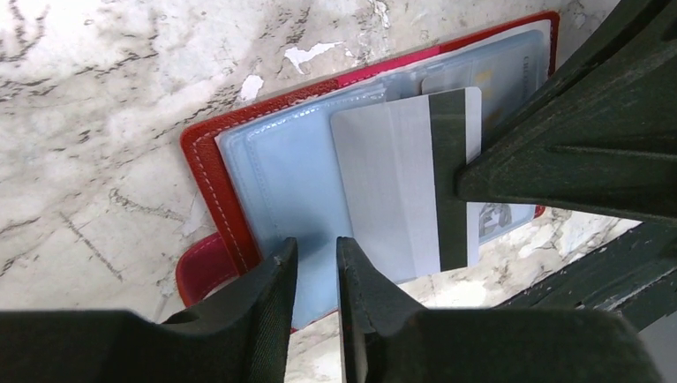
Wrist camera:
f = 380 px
1. Given the holder at x=214, y=179 and the silvery-white credit card at x=390, y=188, return the one closer to the camera.
holder
2. Given pixel x=311, y=244 and pixel x=237, y=33, return the one closer to the camera.
pixel x=237, y=33
3. Given pixel x=63, y=283 and pixel x=658, y=31, return the one closer to the camera.
pixel x=658, y=31
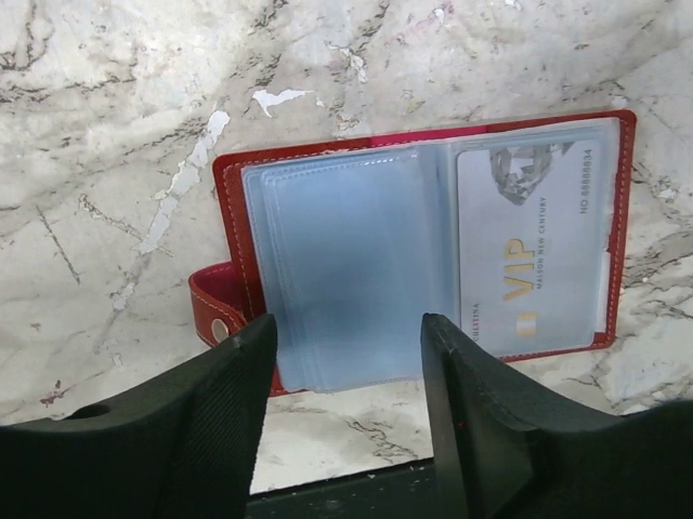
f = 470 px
4. Given pixel x=255, y=482 and the dark-red card holder at x=363, y=249, return the one closer to the camera.
dark-red card holder at x=363, y=249
5. Given pixel x=12, y=338 and pixel x=4, y=112, return the one closer to the camera.
pixel x=4, y=112
6. Given the silvery-white VIP card at x=531, y=243 and pixel x=607, y=479, return the one closer to the camera.
pixel x=607, y=479
